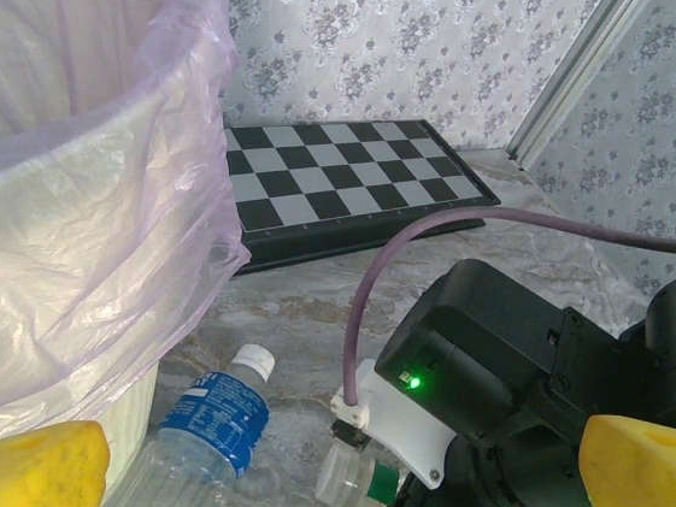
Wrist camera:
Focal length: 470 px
Q1. Compute the norm of the vector from point x=303, y=121 to point x=370, y=19. Measure in mm.
A1. Around 140 millimetres, point to point.

Q2. Out of point x=303, y=121 and point x=7, y=325, which one is the farther away?
A2. I think point x=303, y=121.

Q3. I want to know how far point x=527, y=363 is from the camera. Measure in mm.
A3. Depth: 177 millimetres.

Q4. What's the camera's distance to point x=370, y=19? Measure in mm.
A4. The depth is 537 millimetres.

